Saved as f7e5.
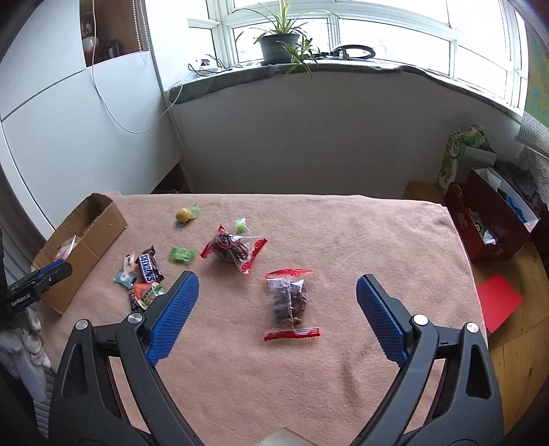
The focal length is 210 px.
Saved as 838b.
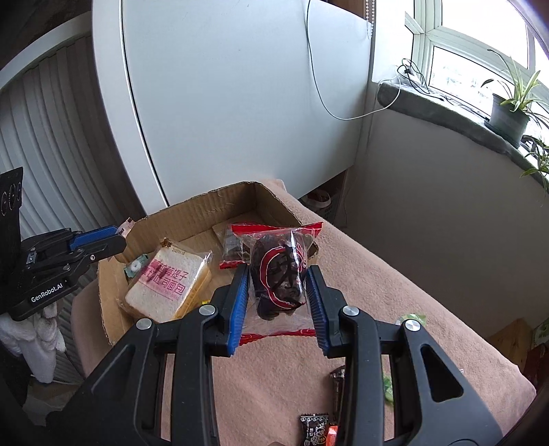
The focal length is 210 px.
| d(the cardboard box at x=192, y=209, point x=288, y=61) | 318 mm |
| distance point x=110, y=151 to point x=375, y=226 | 863 mm |
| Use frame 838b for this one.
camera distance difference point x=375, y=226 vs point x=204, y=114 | 483 mm |
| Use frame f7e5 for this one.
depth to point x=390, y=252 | 246 mm |
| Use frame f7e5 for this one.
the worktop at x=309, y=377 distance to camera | 155 mm |
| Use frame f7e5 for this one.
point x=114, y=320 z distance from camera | 206 mm |
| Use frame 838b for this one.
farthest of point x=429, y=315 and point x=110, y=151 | Point x=110, y=151 |
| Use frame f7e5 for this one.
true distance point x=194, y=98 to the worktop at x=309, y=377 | 847 mm |
